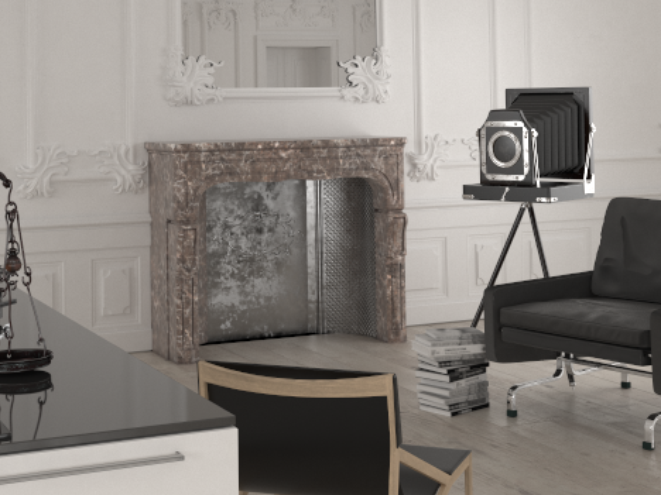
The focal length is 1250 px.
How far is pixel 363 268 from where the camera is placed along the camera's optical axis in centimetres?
793

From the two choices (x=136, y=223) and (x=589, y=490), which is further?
(x=136, y=223)

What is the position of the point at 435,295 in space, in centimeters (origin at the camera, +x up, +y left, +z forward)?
(-30, -68, 837)

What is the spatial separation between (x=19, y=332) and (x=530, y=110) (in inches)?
159

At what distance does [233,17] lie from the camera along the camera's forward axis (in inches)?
297

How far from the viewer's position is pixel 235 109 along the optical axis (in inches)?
300

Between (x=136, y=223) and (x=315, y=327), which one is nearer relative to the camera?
(x=136, y=223)

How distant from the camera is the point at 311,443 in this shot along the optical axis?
3.39 m

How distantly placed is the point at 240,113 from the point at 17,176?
143 cm

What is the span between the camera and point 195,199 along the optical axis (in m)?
7.06

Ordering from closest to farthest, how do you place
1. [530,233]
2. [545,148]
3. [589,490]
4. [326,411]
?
[326,411] → [589,490] → [545,148] → [530,233]

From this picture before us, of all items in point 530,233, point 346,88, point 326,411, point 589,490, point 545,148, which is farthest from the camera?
point 530,233

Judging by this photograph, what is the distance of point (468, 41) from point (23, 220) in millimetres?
3192

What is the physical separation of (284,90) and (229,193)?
28.6 inches

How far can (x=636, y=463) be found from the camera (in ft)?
17.2

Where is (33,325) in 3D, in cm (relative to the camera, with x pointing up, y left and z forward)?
(-20, 78, 329)

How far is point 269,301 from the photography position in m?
7.96

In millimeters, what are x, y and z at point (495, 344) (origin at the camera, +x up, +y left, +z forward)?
(-438, -755, 5967)

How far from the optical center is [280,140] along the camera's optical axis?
7.33m

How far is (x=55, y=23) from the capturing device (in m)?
7.05

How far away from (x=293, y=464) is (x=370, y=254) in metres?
4.47

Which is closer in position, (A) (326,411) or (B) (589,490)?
(A) (326,411)

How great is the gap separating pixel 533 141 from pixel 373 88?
1.79 meters
